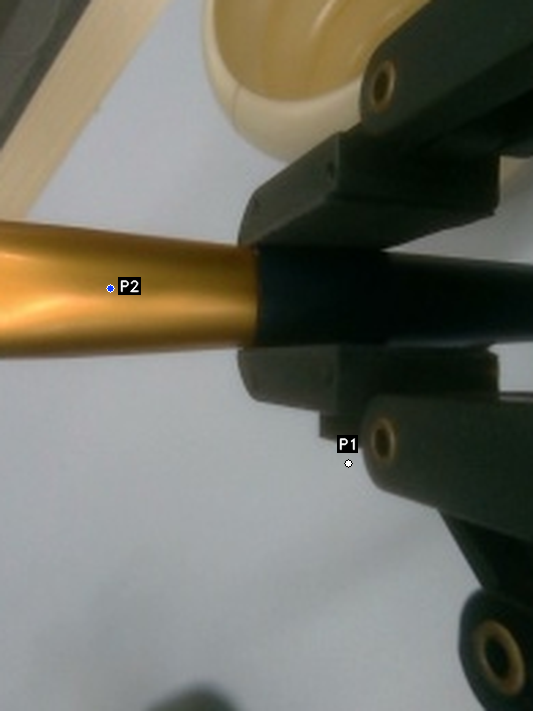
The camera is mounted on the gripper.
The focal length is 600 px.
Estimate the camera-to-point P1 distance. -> about 27.0 centimetres
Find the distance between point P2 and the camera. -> about 7.7 centimetres
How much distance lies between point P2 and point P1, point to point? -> about 20.9 centimetres
